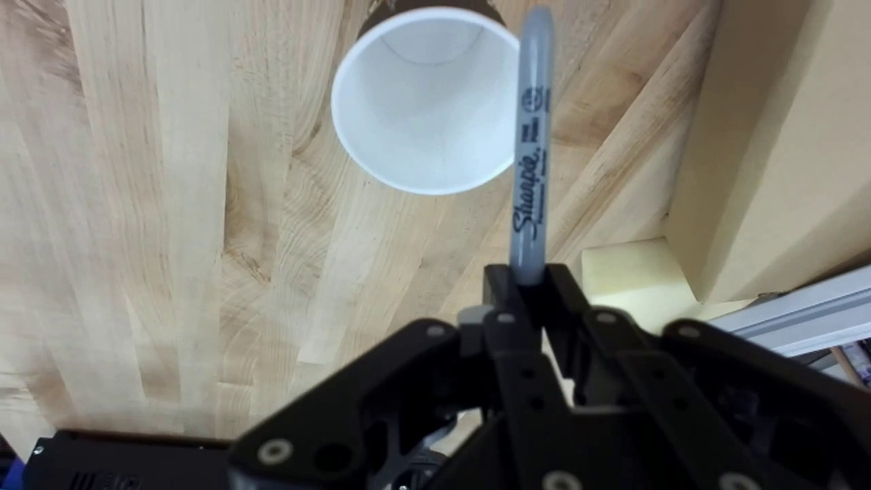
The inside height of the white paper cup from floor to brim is 0.103 m.
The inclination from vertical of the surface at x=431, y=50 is 87°.
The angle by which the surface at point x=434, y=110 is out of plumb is 4°.
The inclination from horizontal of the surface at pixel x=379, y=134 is 84°.
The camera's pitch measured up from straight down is 50°.
